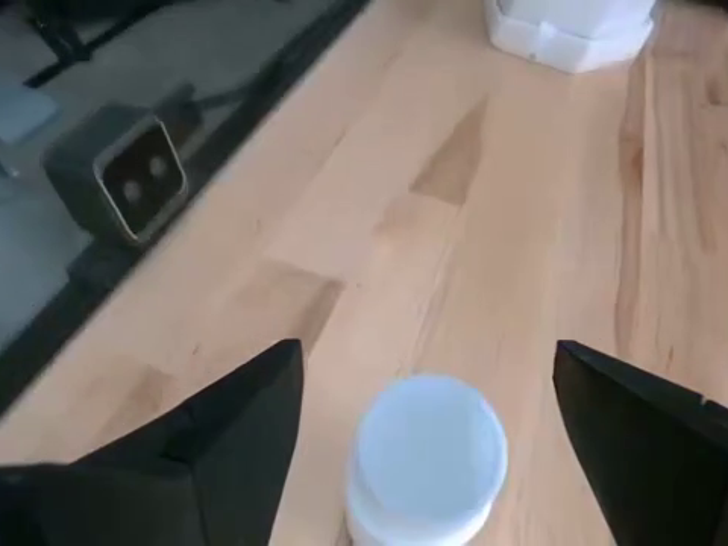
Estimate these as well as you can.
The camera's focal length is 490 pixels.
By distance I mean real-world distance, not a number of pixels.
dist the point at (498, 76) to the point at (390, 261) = 7.7 inches
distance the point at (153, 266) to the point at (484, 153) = 7.7 inches
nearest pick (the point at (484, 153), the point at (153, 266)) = the point at (153, 266)
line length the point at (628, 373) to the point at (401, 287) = 5.9 inches
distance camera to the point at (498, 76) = 13.9 inches
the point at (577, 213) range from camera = 10.4 inches
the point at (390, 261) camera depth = 9.5 inches
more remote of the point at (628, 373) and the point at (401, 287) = the point at (401, 287)
